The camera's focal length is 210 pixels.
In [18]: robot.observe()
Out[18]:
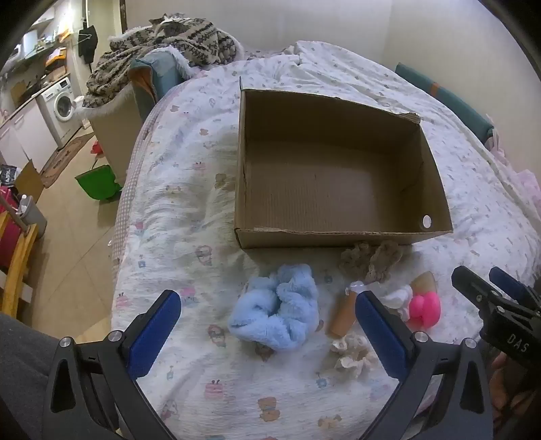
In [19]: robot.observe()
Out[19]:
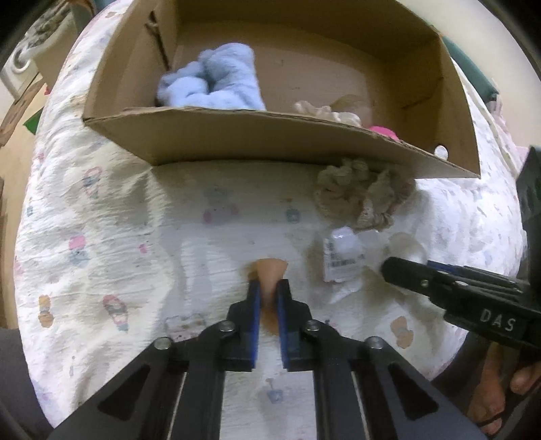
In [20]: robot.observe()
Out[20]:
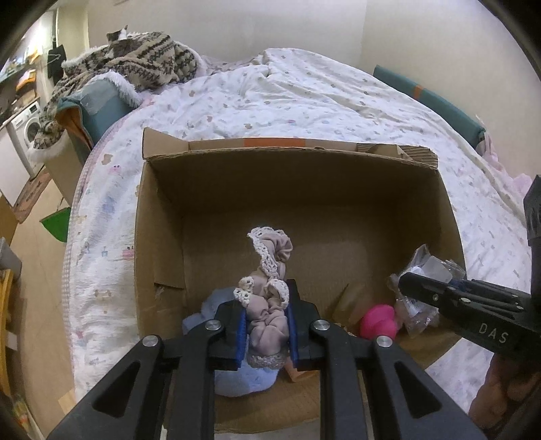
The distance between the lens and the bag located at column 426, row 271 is 14.2 centimetres.
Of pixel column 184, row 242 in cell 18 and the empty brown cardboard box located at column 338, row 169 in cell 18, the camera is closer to pixel column 184, row 242 in cell 18.
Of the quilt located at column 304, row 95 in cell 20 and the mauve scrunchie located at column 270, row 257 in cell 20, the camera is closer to the mauve scrunchie.
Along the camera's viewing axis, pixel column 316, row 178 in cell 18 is 30.6 centimetres out.
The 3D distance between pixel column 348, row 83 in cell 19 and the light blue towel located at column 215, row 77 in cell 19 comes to 15.2 centimetres.
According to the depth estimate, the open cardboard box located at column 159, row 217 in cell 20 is 14.2 centimetres from the camera.
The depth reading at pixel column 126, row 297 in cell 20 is 19.3 centimetres.
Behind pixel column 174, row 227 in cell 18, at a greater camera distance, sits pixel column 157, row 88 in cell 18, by 11.4 centimetres.
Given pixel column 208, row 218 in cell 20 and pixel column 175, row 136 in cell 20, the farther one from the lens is pixel column 175, row 136 in cell 20.
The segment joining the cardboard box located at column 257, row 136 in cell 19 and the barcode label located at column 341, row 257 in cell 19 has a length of 9.9 centimetres.
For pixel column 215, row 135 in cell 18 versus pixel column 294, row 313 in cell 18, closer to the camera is pixel column 294, row 313 in cell 18.
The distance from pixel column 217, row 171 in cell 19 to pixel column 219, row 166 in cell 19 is 0.4 centimetres.
